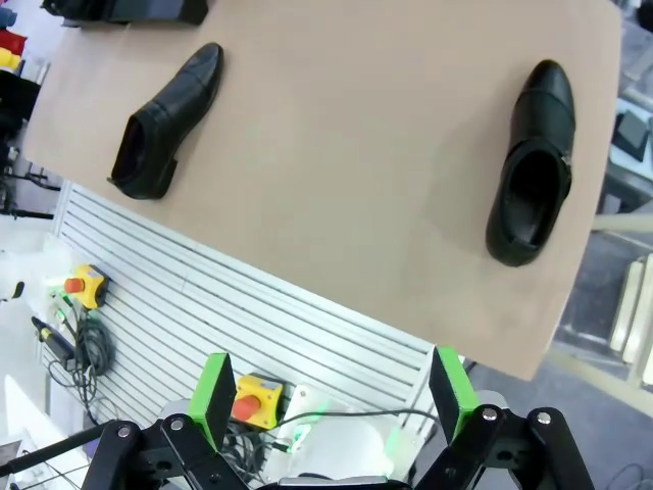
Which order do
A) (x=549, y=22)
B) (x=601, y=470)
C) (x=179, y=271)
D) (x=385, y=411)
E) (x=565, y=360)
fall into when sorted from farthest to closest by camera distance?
(x=601, y=470) → (x=565, y=360) → (x=179, y=271) → (x=385, y=411) → (x=549, y=22)

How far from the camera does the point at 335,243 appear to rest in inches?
18.99

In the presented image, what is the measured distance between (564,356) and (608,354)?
56.3 cm

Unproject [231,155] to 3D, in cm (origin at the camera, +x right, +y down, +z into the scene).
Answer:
(-14.1, -14.4, 52.6)

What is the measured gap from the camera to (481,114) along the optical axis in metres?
0.43

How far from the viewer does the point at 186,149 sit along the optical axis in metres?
0.55

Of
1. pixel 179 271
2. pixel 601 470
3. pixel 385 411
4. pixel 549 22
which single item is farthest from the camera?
pixel 601 470

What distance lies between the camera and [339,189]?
480 mm

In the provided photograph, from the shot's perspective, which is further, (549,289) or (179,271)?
(179,271)

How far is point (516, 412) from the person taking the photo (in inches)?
47.23

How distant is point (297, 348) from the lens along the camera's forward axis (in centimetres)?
63.7

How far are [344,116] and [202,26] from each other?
33.6cm

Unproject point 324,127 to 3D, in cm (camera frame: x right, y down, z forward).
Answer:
(-0.2, -17.1, 48.6)

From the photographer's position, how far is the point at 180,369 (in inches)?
28.05

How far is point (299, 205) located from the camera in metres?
0.50

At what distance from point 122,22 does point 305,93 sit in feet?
1.67

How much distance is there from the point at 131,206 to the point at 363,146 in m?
0.41

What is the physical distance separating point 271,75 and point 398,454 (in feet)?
2.12

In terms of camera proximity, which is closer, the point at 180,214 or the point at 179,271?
the point at 180,214

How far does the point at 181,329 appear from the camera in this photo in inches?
27.97

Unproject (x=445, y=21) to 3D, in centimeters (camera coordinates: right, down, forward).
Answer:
(16.9, -32.7, 43.6)

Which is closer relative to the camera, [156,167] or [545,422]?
[545,422]

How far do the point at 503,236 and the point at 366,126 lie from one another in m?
0.23
